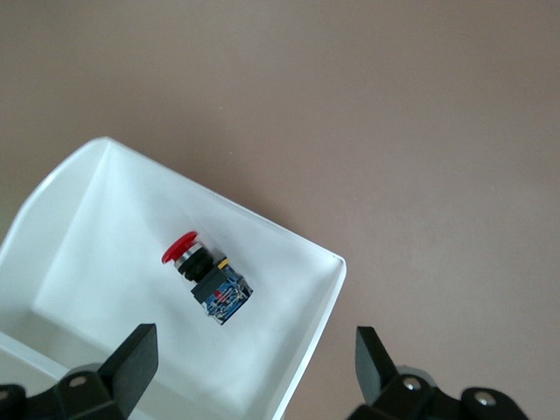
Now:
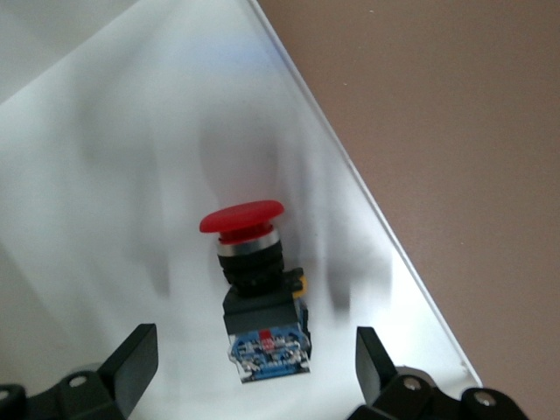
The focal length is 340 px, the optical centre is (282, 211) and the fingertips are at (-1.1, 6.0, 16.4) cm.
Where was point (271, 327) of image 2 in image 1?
[217, 287]
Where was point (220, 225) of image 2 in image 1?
[169, 255]
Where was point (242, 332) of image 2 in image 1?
[206, 298]
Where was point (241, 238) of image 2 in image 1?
[180, 255]
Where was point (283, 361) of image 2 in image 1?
[232, 301]
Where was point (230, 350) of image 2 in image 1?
[207, 312]
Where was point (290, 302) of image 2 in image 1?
[218, 270]
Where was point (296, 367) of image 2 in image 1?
[240, 301]
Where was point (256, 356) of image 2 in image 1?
[219, 306]
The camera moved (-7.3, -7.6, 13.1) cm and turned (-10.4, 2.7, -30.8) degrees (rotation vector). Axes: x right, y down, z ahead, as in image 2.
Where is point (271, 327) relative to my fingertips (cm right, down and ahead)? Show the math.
In image 1: (217, 287)
Lens distortion: small
With the camera's turn undone = (217, 287) rotated by (10.4, -2.7, 30.8) degrees = (188, 180)
Shift in y = 180 - 327 = -147 px
Pixels from centre = 180 - 211 = -31 px
Depth = (focal length * move down - pixels from centre * move ahead) / shift = (340 * (-7.6) - (-31) * 13.1) / (-147) = (-2584 - (-406.1)) / (-147) = -2177.9 / (-147) = 14.8 cm
Right of the camera = (x - centre x) * depth / focal length = (271 - 282) * 14.8 / 340 = -0.5 cm
Down from the camera = (y - centre y) * depth / focal length = (327 - 211) * 14.8 / 340 = 5.0 cm
Offset = (right, down, depth) - fingertips = (-0.5, 5.0, 14.8) - (-1.1, 6.0, 16.4) = (0.6, -1.0, -1.6) cm
Is that point where the fingertips would close? maybe
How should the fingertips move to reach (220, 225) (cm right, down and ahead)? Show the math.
In image 1: (169, 255)
Lens distortion: small
With the camera's turn undone = (169, 255) rotated by (10.4, -2.7, 30.8) degrees = (160, 126)
Shift in y = 126 - 225 = -99 px
Pixels from centre = 126 - 211 = -85 px
Depth = (focal length * move down - pixels from centre * move ahead) / shift = (340 * (-7.6) - (-85) * 13.1) / (-99) = (-2584 - (-1113.5)) / (-99) = -1470.5 / (-99) = 14.9 cm
Right of the camera = (x - centre x) * depth / focal length = (220 - 282) * 14.9 / 340 = -2.7 cm
Down from the camera = (y - centre y) * depth / focal length = (225 - 211) * 14.9 / 340 = 0.6 cm
Offset = (right, down, depth) - fingertips = (-2.7, 0.6, 14.9) - (-1.1, 6.0, 16.4) = (-1.6, -5.4, -1.5) cm
Is that point where the fingertips would close? no
